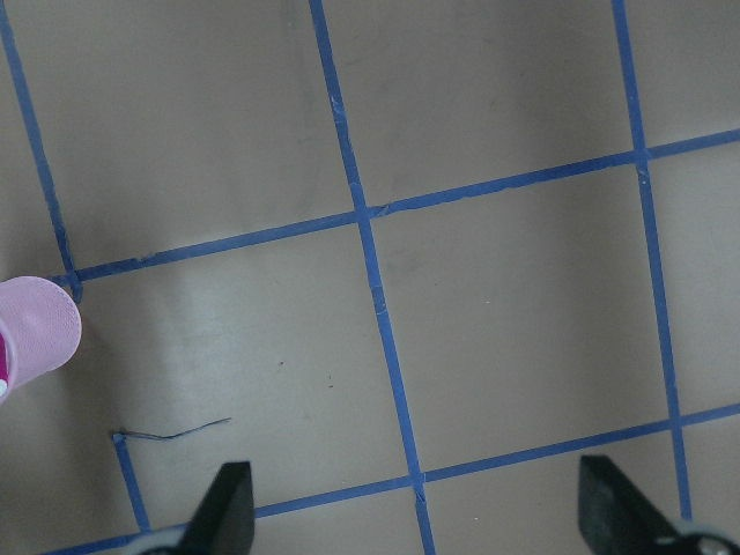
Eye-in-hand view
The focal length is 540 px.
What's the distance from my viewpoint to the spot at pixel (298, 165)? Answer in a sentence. From where the picture was taken, the spot at pixel (298, 165) is about 0.438 meters away.
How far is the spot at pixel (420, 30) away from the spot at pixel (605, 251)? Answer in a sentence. distance from the spot at pixel (420, 30) to the spot at pixel (605, 251) is roughly 0.238 meters
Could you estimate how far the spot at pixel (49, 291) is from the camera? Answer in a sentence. In camera coordinates, the spot at pixel (49, 291) has a depth of 0.428 meters.
